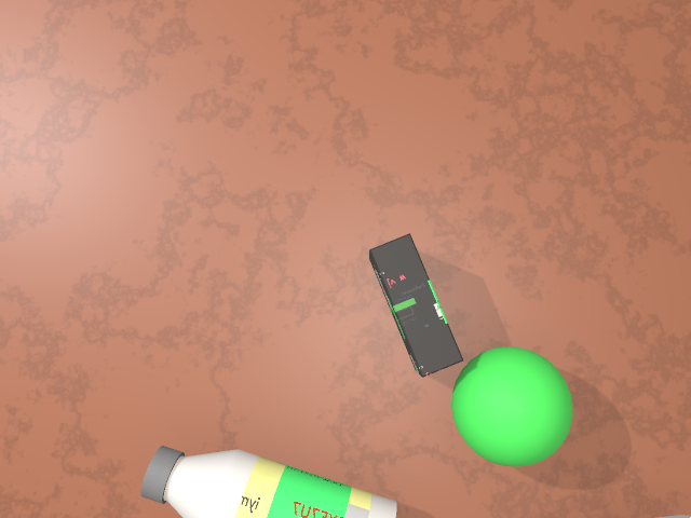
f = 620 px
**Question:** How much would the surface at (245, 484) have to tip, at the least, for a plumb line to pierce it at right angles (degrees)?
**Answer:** 38

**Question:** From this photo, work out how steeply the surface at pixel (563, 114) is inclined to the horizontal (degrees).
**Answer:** 0

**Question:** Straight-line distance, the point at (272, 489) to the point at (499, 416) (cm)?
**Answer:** 13.0

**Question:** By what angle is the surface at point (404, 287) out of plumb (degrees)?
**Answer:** 90

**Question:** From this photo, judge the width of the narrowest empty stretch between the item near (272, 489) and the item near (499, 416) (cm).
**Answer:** 5.3

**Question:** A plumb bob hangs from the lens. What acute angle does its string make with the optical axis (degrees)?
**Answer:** 6

